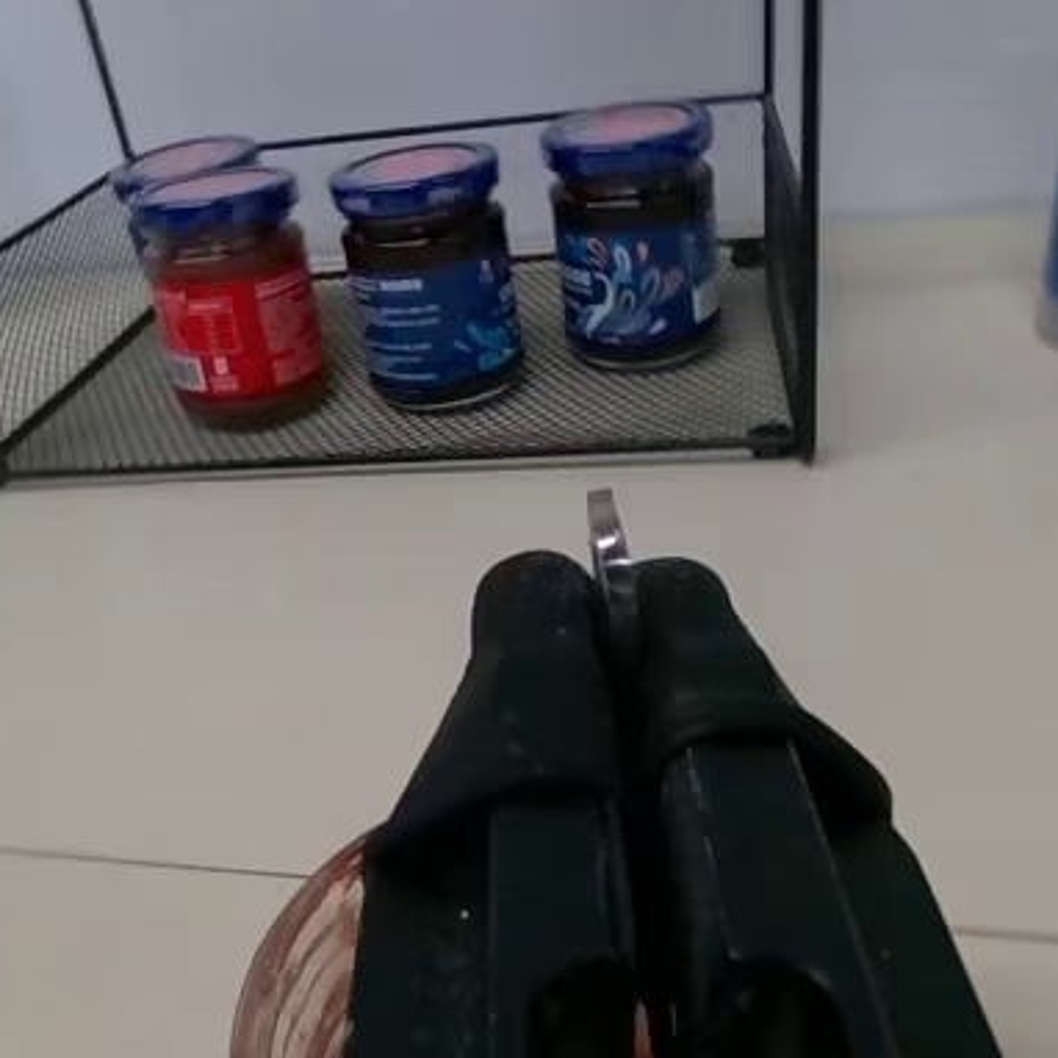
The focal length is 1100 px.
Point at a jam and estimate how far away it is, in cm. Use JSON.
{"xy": [427, 256], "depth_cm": 34.9}
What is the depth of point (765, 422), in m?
0.339
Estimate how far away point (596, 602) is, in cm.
9.1
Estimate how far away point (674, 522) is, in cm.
30.2
